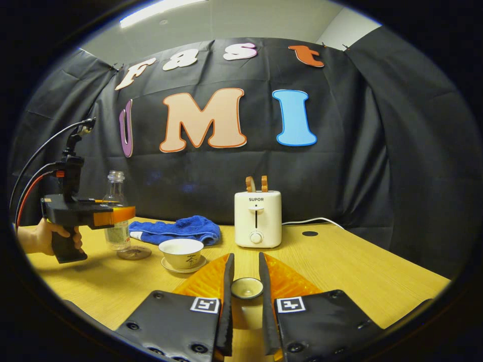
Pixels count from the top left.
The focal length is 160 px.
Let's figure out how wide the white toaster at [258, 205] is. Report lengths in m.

~0.126 meters

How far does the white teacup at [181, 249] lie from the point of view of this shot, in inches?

~11.4 inches

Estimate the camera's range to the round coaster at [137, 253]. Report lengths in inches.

~11.8 inches

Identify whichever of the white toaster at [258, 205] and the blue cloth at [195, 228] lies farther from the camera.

the blue cloth

